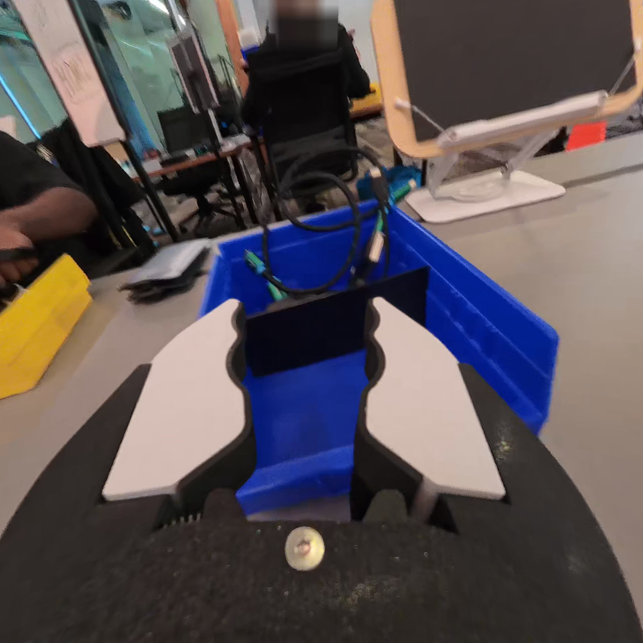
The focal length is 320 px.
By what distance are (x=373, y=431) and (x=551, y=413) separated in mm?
242

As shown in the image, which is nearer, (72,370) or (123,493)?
(123,493)

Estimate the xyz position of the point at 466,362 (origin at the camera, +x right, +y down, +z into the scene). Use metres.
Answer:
(0.116, 0.034, 0.262)

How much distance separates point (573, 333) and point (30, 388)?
0.67m

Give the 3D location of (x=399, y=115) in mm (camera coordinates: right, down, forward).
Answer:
(108, -287, 459)

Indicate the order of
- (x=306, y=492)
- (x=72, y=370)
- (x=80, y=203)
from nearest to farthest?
(x=306, y=492)
(x=72, y=370)
(x=80, y=203)

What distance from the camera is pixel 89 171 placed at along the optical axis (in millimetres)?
1048

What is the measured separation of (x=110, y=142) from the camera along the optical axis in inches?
31.94

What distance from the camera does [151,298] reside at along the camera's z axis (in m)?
0.54

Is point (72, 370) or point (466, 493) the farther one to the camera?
point (72, 370)

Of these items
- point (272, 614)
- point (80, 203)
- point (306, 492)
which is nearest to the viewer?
point (272, 614)

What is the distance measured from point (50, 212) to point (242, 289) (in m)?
0.63

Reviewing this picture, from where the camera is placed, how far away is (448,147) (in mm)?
458

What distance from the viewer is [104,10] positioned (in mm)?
4642

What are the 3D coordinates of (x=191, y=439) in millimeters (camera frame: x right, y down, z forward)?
(-28, 26, 68)

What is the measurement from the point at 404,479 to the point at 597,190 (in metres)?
0.66

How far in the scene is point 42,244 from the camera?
0.72m

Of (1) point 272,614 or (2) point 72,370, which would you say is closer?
(1) point 272,614

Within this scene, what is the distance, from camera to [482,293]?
0.751 feet

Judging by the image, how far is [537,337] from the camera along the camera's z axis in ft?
0.61

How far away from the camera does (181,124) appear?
2833mm

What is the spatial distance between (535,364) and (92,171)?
4.419ft

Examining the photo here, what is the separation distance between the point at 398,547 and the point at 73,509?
0.185ft
